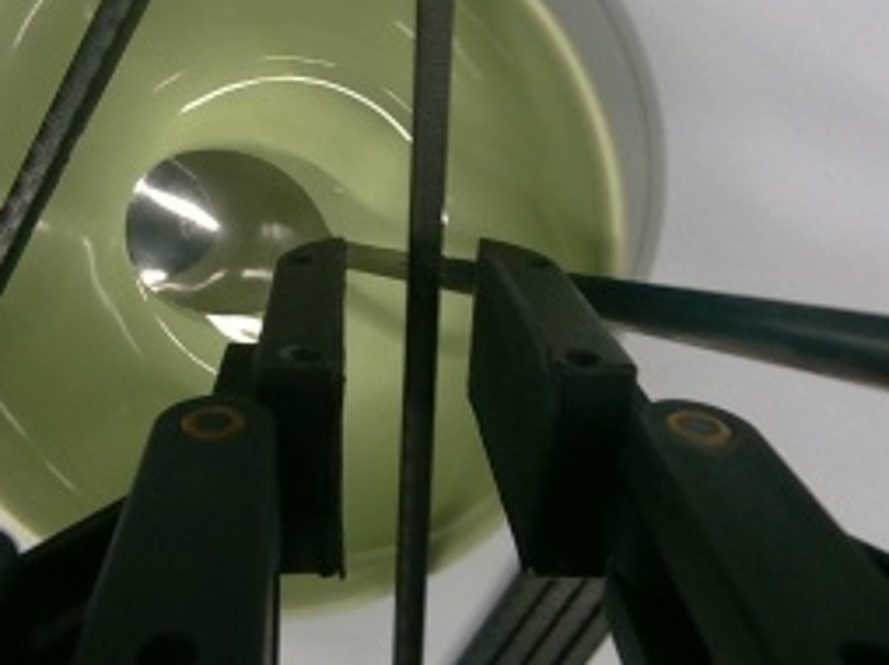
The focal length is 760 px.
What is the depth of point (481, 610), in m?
0.192
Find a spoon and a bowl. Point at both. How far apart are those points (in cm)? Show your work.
Spoon: at (218, 215), depth ≈ 16.2 cm
Bowl: at (267, 68), depth ≈ 16.8 cm
Difference across the image ≈ 3.4 cm
Depth difference = 16.8 − 16.2 = 0.6 cm
Distance = √(difference across the image² + depth difference²) = √(3.4² + 0.6²) = 3.5 cm
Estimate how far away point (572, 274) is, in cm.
11.1
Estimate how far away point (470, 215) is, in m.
0.152
